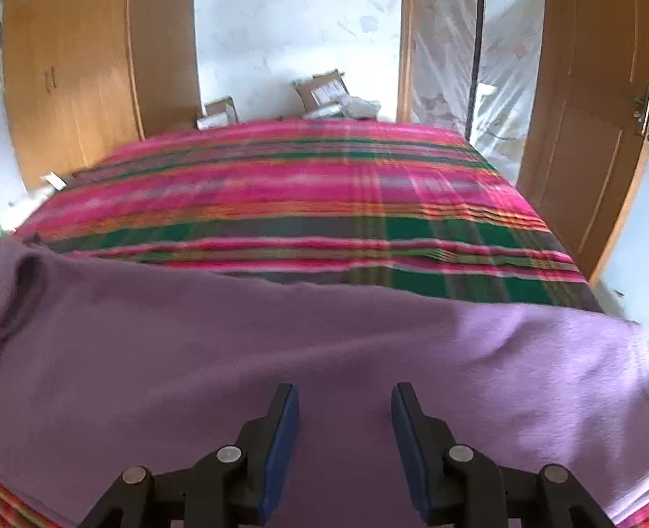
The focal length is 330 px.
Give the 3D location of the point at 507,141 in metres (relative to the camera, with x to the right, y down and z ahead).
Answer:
(1.099, -0.795, 1.663)

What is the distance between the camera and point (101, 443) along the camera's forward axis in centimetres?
9.5

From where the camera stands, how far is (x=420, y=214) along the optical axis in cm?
27.4

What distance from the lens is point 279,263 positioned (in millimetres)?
220

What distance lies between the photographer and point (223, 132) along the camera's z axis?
23.02 inches

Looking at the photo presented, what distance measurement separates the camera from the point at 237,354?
0.434 feet

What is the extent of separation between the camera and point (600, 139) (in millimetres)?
847

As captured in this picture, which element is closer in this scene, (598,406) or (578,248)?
(598,406)

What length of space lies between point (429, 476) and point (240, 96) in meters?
1.684

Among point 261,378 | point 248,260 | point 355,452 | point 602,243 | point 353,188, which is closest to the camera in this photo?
point 355,452

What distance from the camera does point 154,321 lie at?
0.491ft

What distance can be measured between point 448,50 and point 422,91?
0.980ft

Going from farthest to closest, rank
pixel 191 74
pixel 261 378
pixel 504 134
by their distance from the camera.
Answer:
pixel 504 134, pixel 191 74, pixel 261 378

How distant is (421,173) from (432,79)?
153.9 cm

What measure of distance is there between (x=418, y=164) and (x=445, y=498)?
1.267 ft

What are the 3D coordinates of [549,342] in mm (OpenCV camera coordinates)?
(107, 34, 123)

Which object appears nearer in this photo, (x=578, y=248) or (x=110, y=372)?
(x=110, y=372)

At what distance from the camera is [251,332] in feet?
0.466

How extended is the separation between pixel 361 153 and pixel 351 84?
3.818 ft

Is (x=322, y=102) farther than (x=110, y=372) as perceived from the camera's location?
Yes

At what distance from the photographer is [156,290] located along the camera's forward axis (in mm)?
165

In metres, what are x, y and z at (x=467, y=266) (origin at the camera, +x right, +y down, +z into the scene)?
(0.100, 0.000, 0.212)

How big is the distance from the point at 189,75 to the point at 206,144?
1.104m
